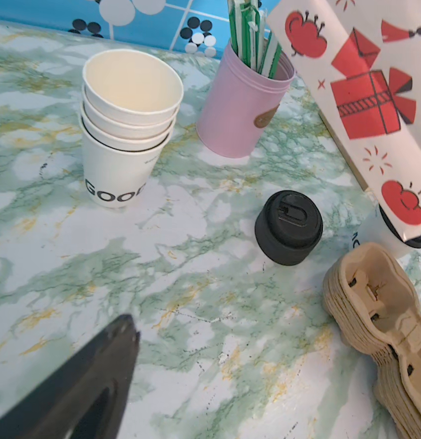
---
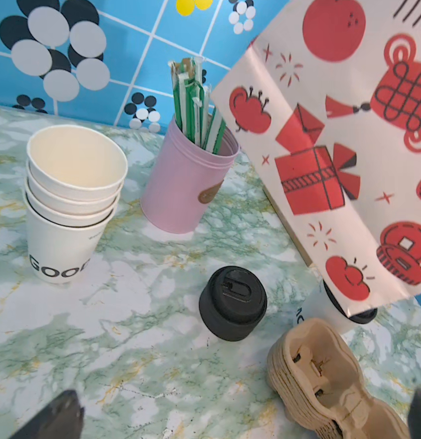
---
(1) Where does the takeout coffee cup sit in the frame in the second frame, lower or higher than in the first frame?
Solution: lower
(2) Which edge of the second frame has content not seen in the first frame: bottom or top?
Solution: top
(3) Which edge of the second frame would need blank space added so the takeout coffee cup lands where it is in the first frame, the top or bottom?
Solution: bottom
